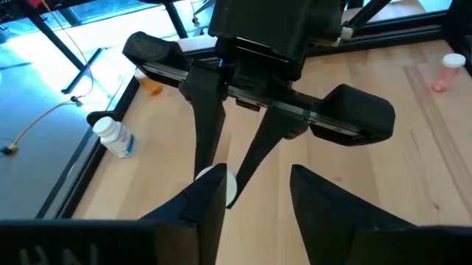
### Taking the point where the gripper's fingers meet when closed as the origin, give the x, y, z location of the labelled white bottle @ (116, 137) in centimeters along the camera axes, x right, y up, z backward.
[-24.8, 1.4, -35.6]

